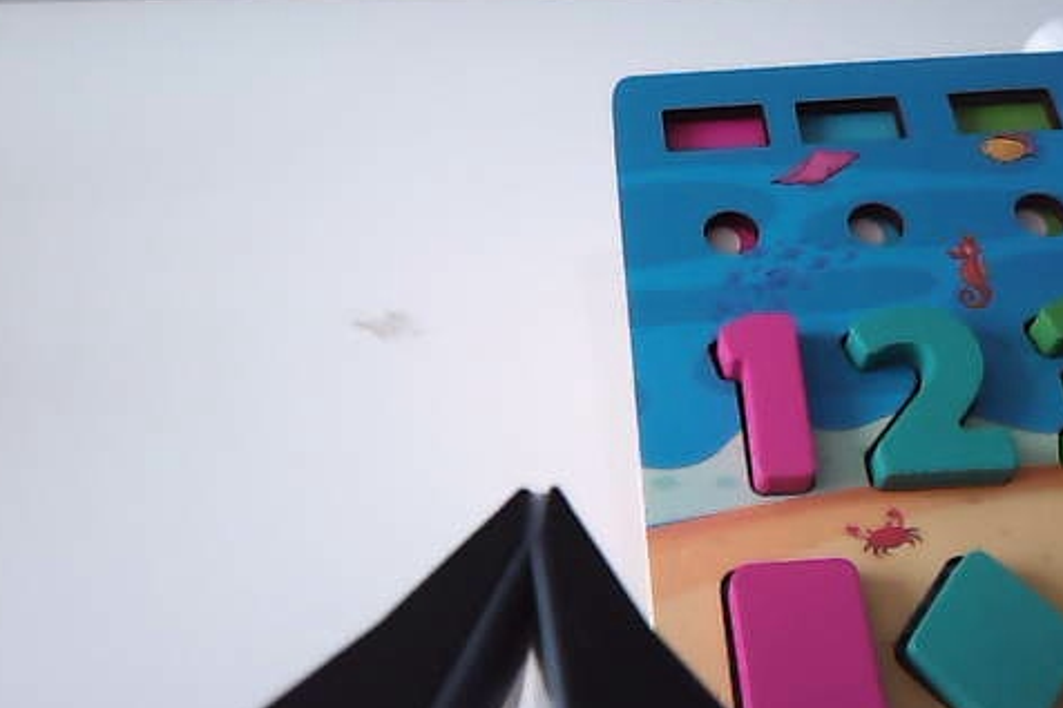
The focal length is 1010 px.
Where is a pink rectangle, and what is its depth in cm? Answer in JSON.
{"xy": [807, 657], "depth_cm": 16.6}
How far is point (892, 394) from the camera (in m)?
0.201
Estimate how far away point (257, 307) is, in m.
0.293
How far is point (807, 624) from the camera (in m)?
0.170
